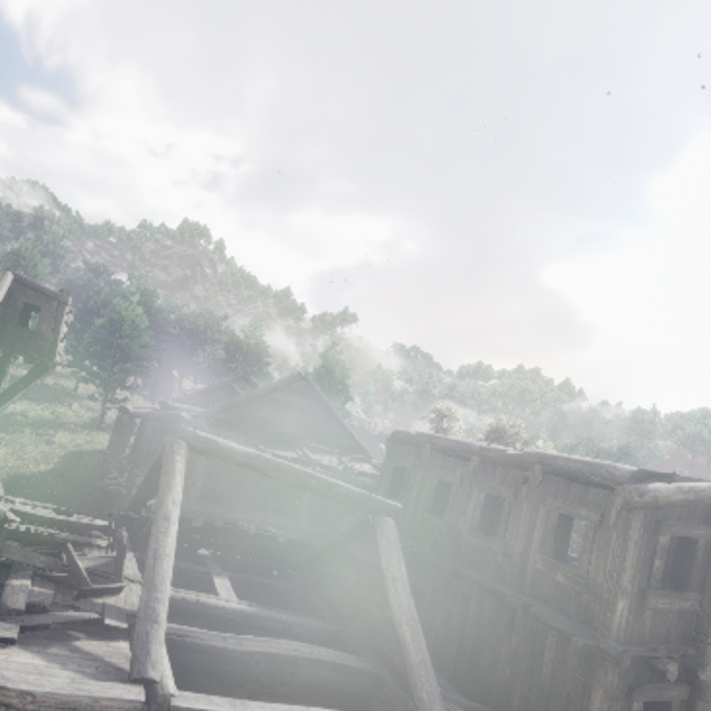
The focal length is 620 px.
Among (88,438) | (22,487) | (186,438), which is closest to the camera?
(186,438)

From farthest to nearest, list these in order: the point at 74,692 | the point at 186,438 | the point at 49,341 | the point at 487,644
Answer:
the point at 49,341 → the point at 487,644 → the point at 186,438 → the point at 74,692

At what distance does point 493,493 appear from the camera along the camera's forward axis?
1445 centimetres

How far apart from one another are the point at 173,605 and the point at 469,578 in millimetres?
6559

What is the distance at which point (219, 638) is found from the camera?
10.3 m

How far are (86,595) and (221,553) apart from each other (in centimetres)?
696

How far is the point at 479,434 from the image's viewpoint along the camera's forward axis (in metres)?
32.1

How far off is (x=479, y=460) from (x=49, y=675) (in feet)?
34.3

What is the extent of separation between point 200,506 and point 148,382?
56.5 m

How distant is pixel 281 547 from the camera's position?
16.1 m

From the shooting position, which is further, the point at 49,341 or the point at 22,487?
the point at 22,487

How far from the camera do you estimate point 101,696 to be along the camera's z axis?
23.9 ft

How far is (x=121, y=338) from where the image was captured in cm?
4146

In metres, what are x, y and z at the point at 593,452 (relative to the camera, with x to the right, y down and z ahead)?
(18.41, 7.85, 51.12)

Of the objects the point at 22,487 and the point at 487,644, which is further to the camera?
the point at 22,487

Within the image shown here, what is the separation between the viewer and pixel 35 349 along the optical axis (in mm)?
23555

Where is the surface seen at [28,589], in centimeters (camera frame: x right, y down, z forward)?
(-530, 381, 936)

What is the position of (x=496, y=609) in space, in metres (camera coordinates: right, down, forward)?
(2.88, 5.37, 13.27)

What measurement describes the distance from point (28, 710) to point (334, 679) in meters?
5.40

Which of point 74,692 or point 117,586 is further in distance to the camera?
point 117,586

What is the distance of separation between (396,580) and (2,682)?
23.4 ft

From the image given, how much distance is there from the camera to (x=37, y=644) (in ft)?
27.1

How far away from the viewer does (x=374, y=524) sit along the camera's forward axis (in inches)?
530
